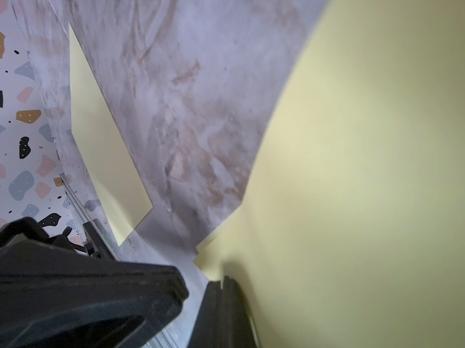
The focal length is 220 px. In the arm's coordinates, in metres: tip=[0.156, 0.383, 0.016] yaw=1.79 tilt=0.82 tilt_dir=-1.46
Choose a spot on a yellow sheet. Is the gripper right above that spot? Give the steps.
Yellow sheet: at (121, 190)
Where the gripper would land: (229, 287)
Error right in the picture ≈ -0.125 m
Error up in the picture ≈ -0.002 m
Picture right, in the arm's axes = (cos(yaw), sin(yaw)) = (cos(1.79), sin(1.79)) = (-0.217, 0.976)
Picture up, in the arm's axes = (-sin(yaw), cos(yaw)) = (-0.976, -0.217)
Move = error right × picture right + error up × picture up = -0.125 × (-0.217, 0.976) + (-0.002) × (-0.976, -0.217) = (0.029, -0.122) m
New position = tip + move = (0.156, 0.383) + (0.029, -0.122) = (0.185, 0.261) m
Length of the move = √(0.029² + (-0.122)²) = 0.125 m
Lined up (within 0.02 m)? 0.125 ≥ 0.02, so no
